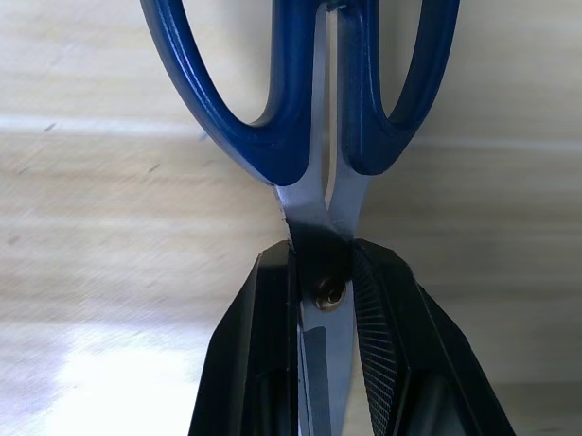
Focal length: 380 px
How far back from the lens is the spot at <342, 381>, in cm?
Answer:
Close to 10.6 cm.
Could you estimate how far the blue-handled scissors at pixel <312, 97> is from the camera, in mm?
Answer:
Its depth is about 84 mm.
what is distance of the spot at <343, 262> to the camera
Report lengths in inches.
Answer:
It's roughly 3.8 in from the lens.
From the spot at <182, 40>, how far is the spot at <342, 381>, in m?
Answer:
Estimated: 0.094 m.
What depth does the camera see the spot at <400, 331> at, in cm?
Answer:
It's about 6.4 cm away.
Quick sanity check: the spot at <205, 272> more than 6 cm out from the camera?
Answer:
yes
